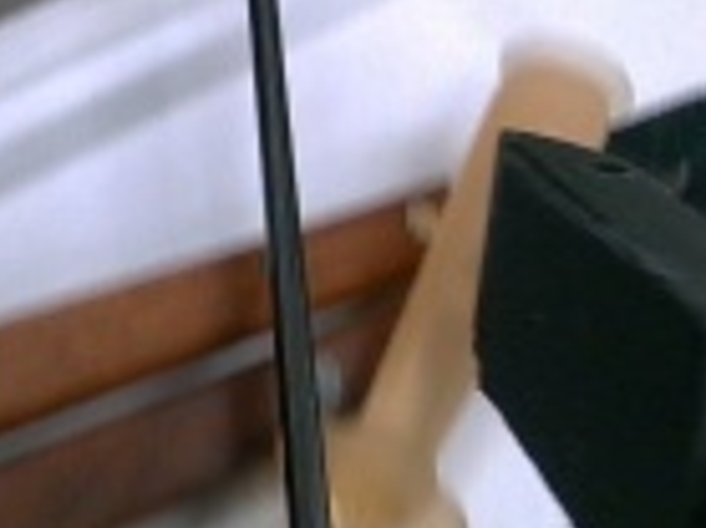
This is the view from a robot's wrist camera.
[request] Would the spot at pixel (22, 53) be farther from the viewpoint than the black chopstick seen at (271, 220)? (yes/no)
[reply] Yes
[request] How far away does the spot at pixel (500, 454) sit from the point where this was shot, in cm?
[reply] Approx. 17.8 centimetres
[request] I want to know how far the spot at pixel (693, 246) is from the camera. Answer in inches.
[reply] Approx. 3.4 inches
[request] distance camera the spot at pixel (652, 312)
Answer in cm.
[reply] Approx. 8.3 centimetres
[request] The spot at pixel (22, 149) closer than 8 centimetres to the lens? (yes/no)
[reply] No
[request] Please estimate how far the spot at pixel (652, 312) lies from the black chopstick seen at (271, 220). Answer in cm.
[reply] Approx. 8.6 centimetres
